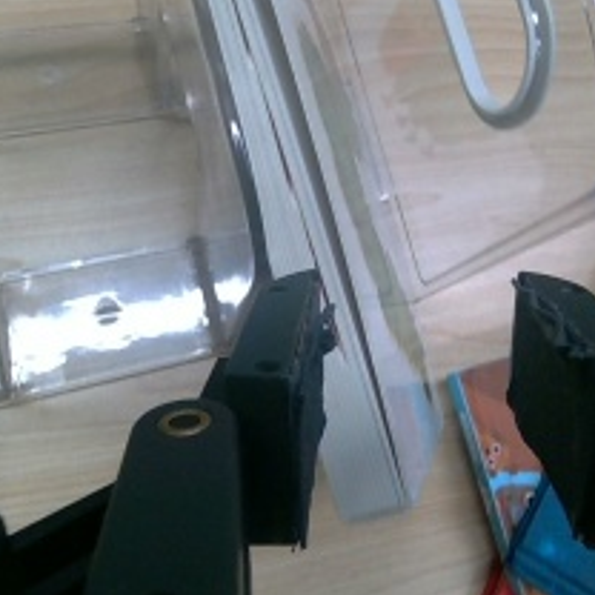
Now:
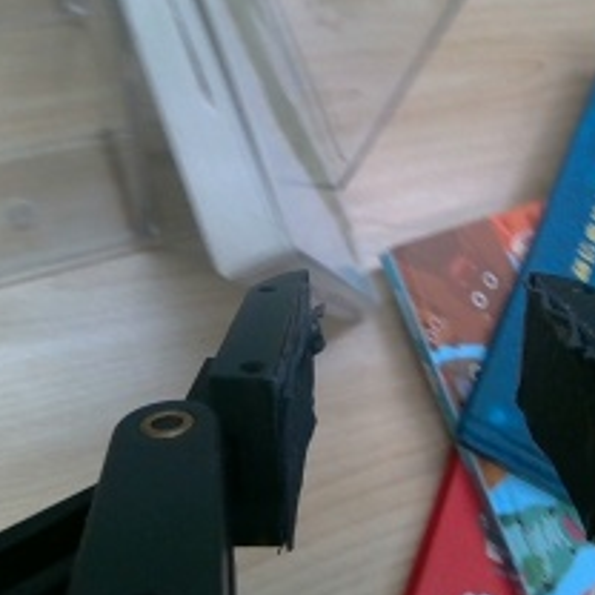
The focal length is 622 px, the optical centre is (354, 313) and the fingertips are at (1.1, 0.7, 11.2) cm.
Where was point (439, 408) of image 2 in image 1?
[491, 531]
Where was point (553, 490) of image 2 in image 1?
out of view
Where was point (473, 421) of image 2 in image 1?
[524, 553]
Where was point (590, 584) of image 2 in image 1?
out of view
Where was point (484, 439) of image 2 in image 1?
[534, 571]
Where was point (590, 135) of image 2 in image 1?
out of view
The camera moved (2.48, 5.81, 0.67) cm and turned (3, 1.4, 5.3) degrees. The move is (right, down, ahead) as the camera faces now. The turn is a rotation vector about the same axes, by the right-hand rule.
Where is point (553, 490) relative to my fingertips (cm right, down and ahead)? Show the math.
In image 1: out of view, so can't triangulate
Depth ≈ 22.8 cm
Right of the camera = (x − centre x) × depth / focal length = (553 − 354) × 22.8 / 622 = 7.3 cm
Down from the camera = (y − centre y) × depth / focal length = (490 − 313) × 22.8 / 622 = 6.5 cm
Offset = (right, down, depth) − fingertips = (7.3, 6.5, 22.8) − (1.1, 0.7, 11.2) = (6.2, 5.8, 11.6) cm
Would the fingertips close on that exact spot? no
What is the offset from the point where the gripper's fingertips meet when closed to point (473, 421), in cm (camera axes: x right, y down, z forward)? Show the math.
In image 1: (524, 553)
Lens distortion: small
Without the rotation = (524, 553) rotated by (-3, -1.4, -5.3) degrees = (534, 573)
Shift in y = 573 − 421 = 152 px
Pixels from centre = 573 − 313 = 260 px
Depth = (focal length × move down − pixels from centre × move ahead) / shift = (622 × 5.81 − 260 × 0.67) / 152 = (3613.82 − 174.2) / 152 = 3439.62 / 152 = 22.6 cm
Right of the camera = (x − centre x) × depth / focal length = (473 − 354) × 22.6 / 622 = 4.3 cm
Down from the camera = (y − centre y) × depth / focal length = (421 − 313) × 22.6 / 622 = 3.9 cm
Offset = (right, down, depth) − fingertips = (4.3, 3.9, 22.6) − (1.1, 0.7, 11.2) = (3.2, 3.2, 11.4) cm
Would the fingertips close on that exact spot? no
